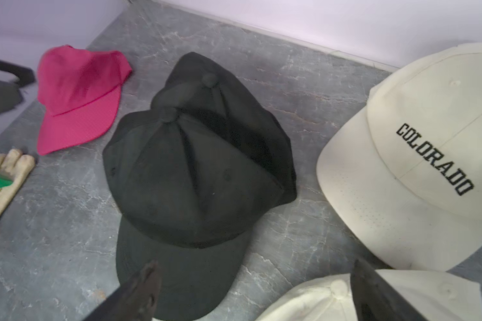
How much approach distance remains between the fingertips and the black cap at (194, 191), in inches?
~2.7 inches
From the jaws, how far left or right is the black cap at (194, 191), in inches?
Left: 1.8 inches
